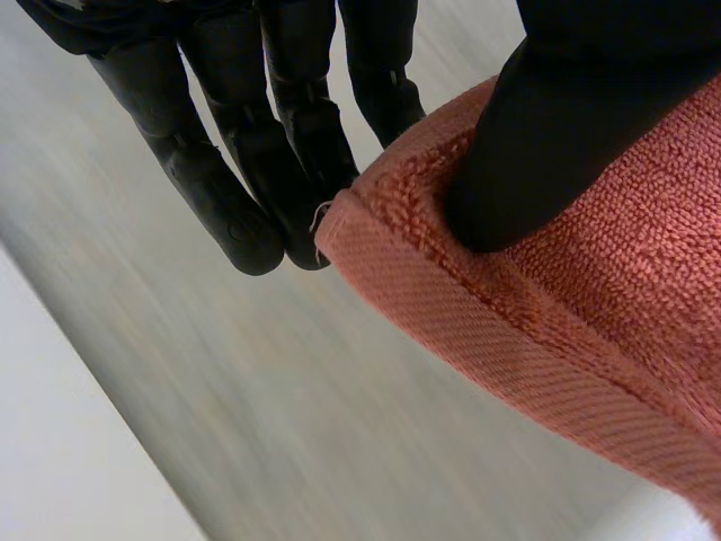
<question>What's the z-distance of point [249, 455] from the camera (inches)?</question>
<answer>19.8</answer>
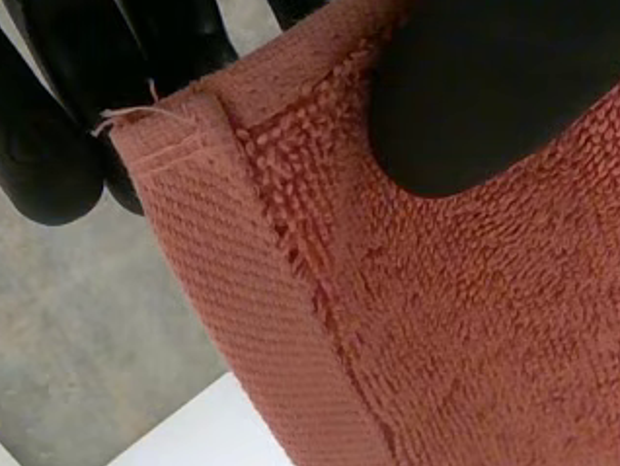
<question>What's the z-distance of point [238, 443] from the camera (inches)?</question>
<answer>18.5</answer>
